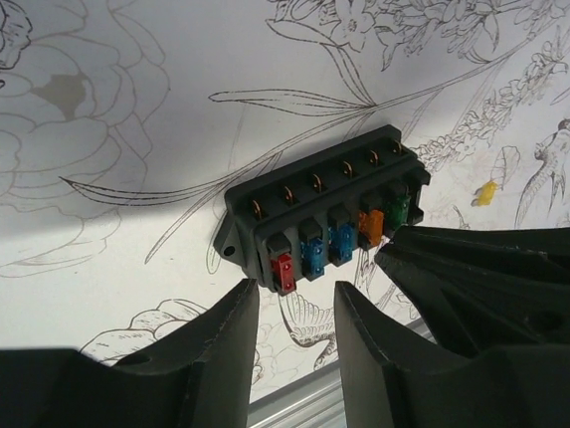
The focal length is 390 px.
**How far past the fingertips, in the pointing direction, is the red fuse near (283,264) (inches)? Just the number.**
0.5

